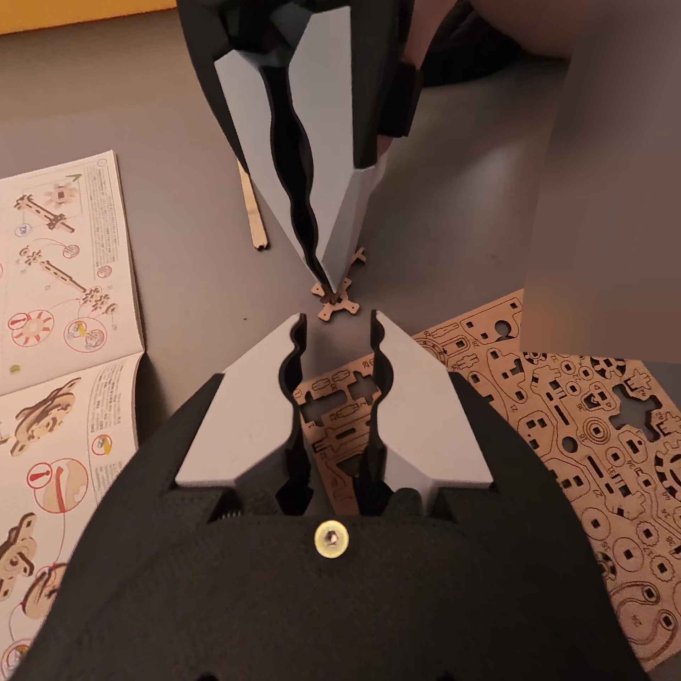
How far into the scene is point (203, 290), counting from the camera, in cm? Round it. 17 centimeters
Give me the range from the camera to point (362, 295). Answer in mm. 169 millimeters
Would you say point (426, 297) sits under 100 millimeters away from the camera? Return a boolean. false
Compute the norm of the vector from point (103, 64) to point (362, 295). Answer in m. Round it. 0.29 meters
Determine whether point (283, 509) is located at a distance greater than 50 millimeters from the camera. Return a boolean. true
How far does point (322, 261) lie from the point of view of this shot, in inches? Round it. 5 inches
